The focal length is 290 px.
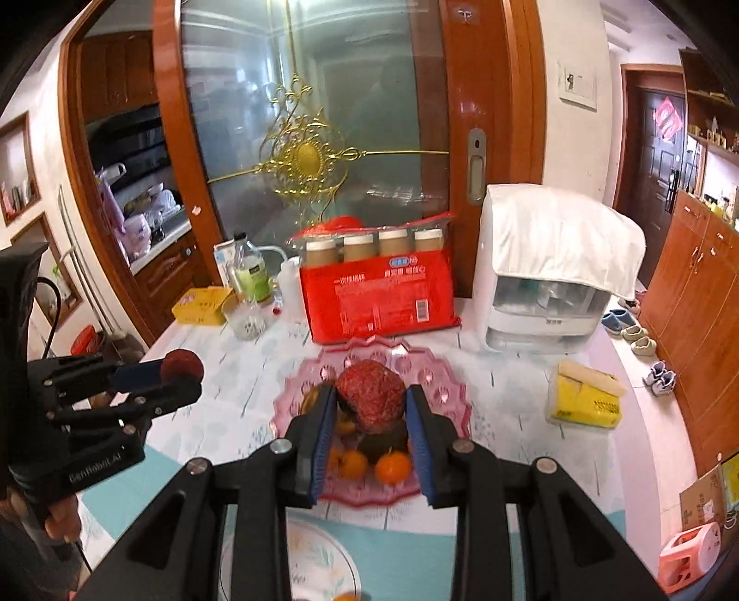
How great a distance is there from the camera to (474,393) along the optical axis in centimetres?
44.4

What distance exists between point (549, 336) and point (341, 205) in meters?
0.521

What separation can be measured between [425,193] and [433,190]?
18mm

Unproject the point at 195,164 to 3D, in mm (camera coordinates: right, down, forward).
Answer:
(-457, -401, 551)

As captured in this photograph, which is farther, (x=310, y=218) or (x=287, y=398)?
(x=310, y=218)

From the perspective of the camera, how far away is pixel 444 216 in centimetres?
50.0

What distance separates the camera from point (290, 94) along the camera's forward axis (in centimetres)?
44.3

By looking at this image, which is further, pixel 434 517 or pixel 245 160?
pixel 245 160

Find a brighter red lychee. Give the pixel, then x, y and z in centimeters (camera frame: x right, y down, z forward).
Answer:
(371, 396), at (0.0, 3.2, 11.2)

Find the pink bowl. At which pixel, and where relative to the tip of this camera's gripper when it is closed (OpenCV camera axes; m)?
[444, 394], offset (0.108, 0.076, 0.270)

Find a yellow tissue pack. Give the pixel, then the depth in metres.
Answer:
[584, 395], 0.337 metres

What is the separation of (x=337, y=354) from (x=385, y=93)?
51.2 centimetres

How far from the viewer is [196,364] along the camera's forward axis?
158mm

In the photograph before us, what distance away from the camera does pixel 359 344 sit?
469 millimetres

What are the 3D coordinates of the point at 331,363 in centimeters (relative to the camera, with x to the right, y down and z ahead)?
(-6.4, 7.5, 46.0)

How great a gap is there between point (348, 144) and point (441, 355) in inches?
18.35

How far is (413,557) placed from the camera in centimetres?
25.8

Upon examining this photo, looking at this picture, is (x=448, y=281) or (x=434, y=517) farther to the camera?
(x=448, y=281)

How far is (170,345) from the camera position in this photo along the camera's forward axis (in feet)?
1.991

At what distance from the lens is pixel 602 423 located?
1.040 ft
